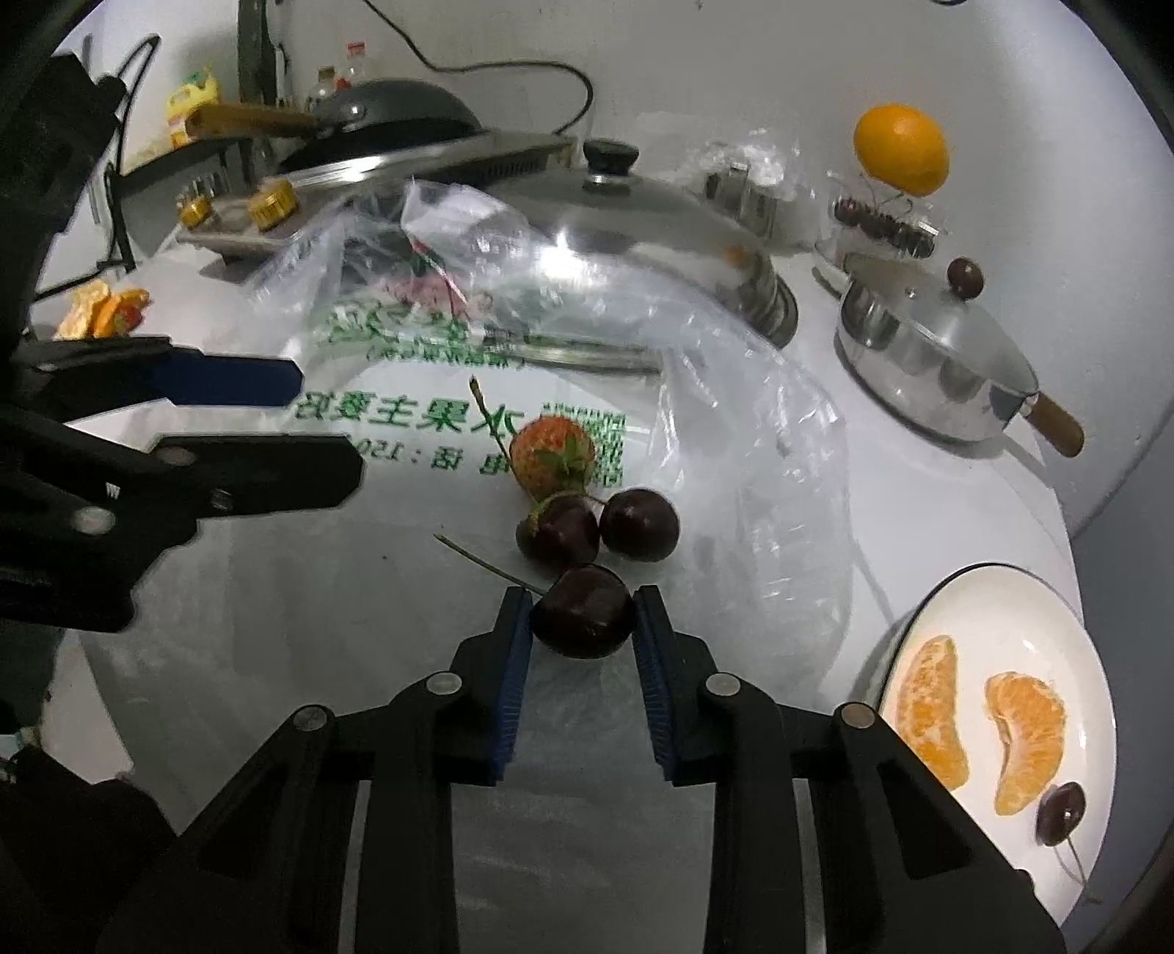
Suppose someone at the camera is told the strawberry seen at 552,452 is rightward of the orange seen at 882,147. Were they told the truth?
No
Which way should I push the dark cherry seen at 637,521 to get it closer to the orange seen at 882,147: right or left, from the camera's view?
Right
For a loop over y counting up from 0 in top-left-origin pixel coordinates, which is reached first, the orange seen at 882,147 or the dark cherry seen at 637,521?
The orange
